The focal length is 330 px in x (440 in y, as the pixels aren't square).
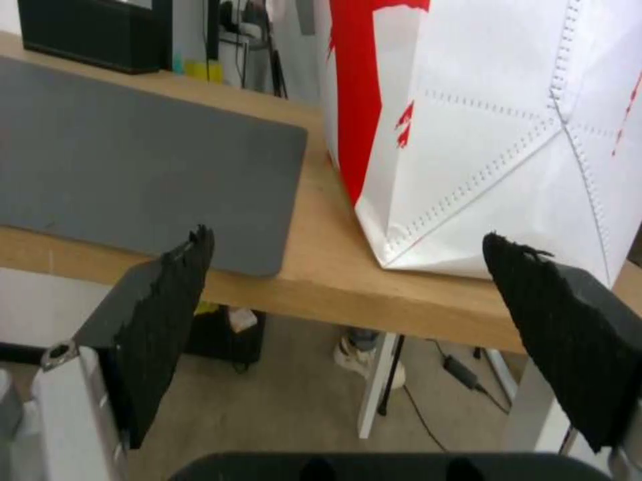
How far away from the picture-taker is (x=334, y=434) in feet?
3.392

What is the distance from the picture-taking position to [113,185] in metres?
0.248

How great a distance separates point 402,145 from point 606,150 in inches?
5.16

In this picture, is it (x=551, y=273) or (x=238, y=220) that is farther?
(x=238, y=220)

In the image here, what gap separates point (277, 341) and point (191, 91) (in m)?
0.846

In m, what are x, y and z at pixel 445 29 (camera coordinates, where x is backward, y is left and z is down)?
(-0.189, -0.072, -0.094)

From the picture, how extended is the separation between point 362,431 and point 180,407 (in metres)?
0.561

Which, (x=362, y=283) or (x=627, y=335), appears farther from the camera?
(x=362, y=283)

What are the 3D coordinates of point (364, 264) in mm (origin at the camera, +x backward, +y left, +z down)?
(-222, -29, 11)

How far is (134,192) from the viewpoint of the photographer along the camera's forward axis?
245 millimetres

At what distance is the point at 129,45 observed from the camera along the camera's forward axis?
59.5 cm

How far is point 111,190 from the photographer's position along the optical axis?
241 millimetres

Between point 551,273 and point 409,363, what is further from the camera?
point 409,363

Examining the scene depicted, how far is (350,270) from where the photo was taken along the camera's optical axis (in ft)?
0.697

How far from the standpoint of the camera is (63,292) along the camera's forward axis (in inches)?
39.48

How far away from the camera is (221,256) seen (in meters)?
0.200

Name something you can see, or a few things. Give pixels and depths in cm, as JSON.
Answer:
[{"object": "bag", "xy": [481, 133], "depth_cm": 20.2}]

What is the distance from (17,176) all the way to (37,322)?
1.076 meters
